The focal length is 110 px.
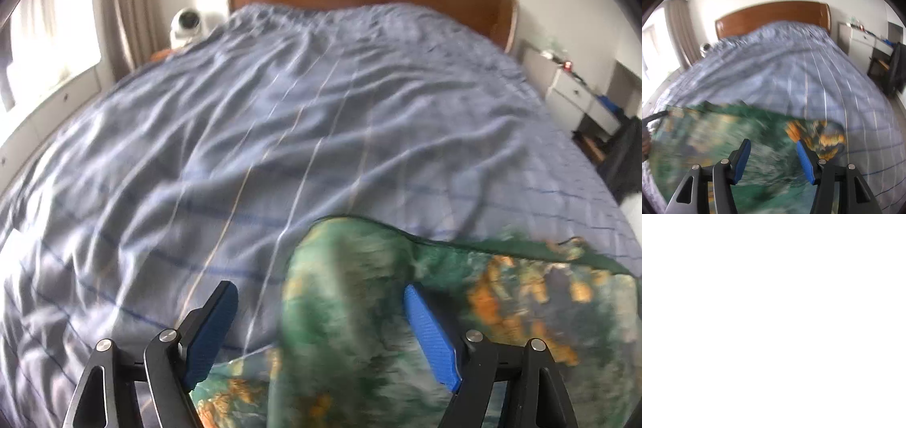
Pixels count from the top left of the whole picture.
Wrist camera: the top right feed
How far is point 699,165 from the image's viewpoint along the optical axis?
0.197 ft

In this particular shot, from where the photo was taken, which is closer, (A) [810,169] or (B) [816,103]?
(A) [810,169]

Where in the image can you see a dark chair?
(899, 67)

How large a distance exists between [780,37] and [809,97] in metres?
0.97

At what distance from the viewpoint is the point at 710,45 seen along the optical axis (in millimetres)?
1562

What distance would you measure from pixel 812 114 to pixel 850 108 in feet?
0.34

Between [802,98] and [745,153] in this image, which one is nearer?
[745,153]

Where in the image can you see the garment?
(723,140)

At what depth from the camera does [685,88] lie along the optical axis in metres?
0.48

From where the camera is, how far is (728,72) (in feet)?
1.52

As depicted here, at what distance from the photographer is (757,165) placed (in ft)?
0.41

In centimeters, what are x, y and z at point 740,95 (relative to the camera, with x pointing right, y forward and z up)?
(-10.4, 31.2, 3.7)

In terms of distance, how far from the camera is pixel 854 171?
50mm

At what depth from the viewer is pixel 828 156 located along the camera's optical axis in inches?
4.98

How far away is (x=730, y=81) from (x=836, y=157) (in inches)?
16.93

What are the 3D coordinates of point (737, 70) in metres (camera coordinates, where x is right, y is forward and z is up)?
(-0.173, 0.454, 0.173)

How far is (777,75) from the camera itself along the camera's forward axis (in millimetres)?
363

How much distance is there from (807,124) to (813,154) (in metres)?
0.09

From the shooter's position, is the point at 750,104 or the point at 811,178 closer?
the point at 811,178
